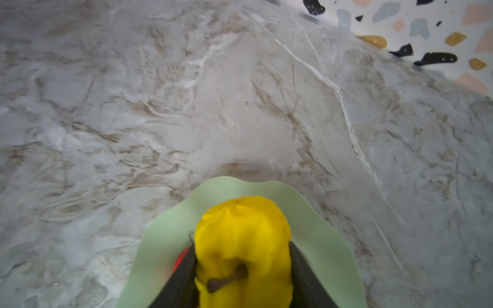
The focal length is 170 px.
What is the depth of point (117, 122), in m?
0.26
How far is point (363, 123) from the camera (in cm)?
27.8
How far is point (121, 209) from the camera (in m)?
0.23
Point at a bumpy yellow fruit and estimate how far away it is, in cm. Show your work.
Pixel: (244, 230)
Opposite edges: (196, 253), (289, 251)
Apparent size = sqrt((289 - 196)^2 + (253 - 251)^2) = 93 px
Physical size ≈ 4.3 cm
Distance = focal length * physical size / apparent size = 170 * 4.3 / 93 = 7.9 cm
